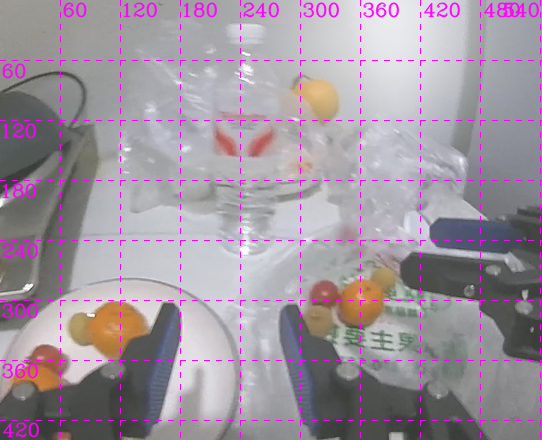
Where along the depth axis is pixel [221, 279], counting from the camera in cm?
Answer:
approx. 29 cm
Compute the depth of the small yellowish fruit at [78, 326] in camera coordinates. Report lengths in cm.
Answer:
approx. 19 cm
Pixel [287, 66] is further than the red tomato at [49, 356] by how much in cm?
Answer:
approx. 42 cm
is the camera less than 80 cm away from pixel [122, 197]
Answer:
yes
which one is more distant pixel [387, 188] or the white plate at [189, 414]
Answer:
pixel [387, 188]
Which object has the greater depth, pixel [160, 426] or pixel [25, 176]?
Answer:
pixel [25, 176]
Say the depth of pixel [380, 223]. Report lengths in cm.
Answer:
approx. 30 cm
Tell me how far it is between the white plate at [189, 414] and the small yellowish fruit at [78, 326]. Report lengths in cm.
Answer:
approx. 11 cm
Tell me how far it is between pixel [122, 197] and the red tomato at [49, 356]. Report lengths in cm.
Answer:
approx. 30 cm
